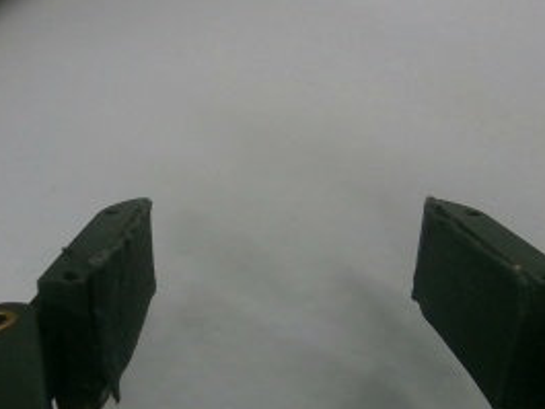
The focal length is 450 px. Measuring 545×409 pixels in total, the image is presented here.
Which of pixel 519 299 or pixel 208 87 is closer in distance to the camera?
pixel 519 299

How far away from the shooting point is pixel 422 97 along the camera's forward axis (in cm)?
16.0

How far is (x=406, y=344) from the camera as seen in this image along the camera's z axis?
11.5cm

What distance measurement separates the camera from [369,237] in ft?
0.425

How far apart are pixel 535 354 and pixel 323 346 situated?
0.053 m

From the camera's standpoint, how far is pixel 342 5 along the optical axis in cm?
18.5

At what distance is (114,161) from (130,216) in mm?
60

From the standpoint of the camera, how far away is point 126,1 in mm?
176

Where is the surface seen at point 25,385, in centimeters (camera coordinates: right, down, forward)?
(-2.8, 2.1, 4.9)

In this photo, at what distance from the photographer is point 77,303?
2.46 inches

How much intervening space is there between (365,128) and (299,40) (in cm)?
4.8

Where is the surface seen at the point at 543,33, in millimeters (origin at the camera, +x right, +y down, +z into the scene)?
(108, -69, 184)

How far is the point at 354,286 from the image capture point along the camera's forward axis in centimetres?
12.1

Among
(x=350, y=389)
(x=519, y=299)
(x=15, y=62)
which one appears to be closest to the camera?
(x=519, y=299)

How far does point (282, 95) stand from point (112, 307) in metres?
0.106

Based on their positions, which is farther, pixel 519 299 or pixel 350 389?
pixel 350 389

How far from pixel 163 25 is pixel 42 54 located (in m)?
0.046

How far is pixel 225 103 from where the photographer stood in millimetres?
152

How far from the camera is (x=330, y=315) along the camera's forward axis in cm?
11.7

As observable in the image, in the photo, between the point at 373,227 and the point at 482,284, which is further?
the point at 373,227

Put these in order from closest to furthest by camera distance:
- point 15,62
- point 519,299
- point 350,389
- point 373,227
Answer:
point 519,299
point 350,389
point 373,227
point 15,62

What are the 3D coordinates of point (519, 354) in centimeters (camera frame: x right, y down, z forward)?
(3.6, 2.2, 6.8)

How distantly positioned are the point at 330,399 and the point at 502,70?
136 millimetres
